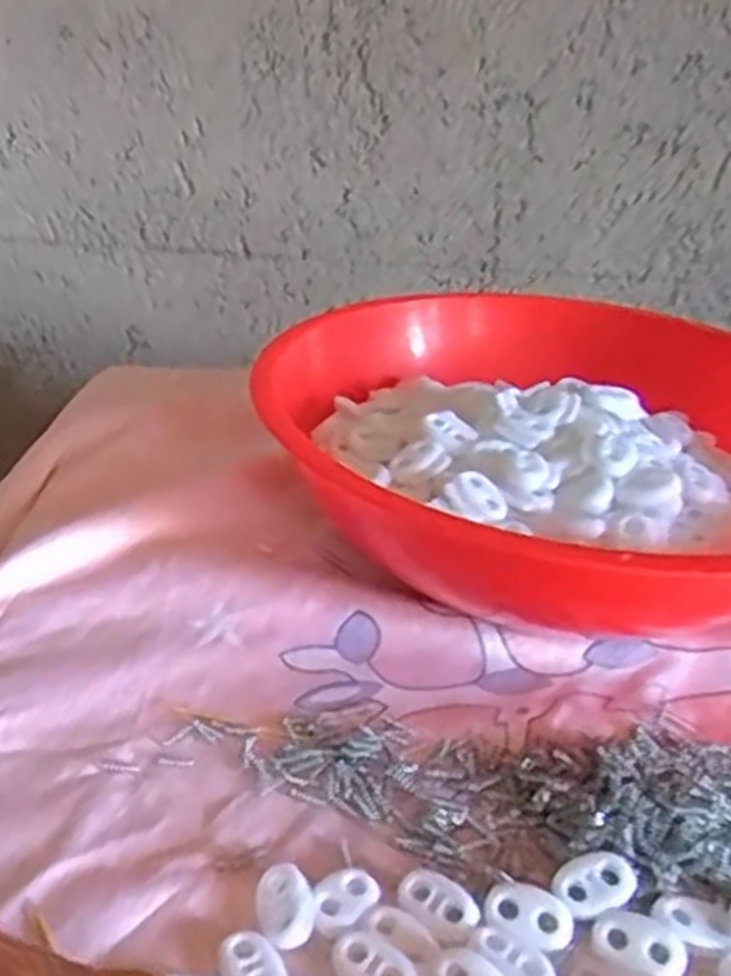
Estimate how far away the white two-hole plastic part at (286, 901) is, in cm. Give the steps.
Edges: (286, 863), (286, 950)
Actual size ~ 2.4 cm
Size in the image = 950 - 863 = 87 px
Focal length ~ 940 px
Depth = focal length * actual size / size in the image = 940 * 2.4 / 87 = 25.9 cm
